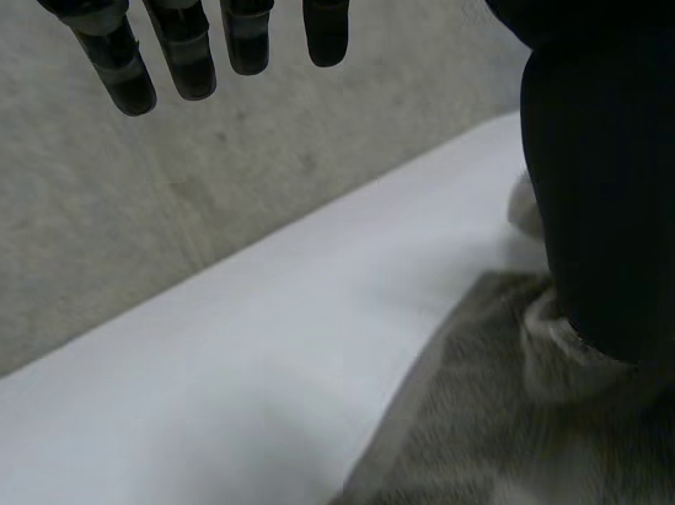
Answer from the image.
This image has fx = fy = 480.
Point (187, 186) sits 62.3 centimetres from the camera.
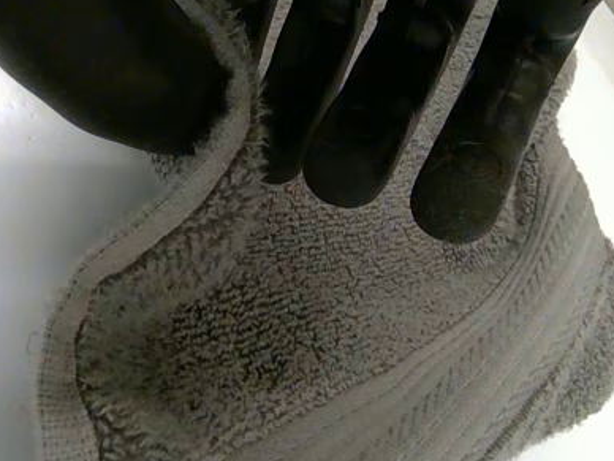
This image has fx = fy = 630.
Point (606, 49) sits 58.1 centimetres from the camera.
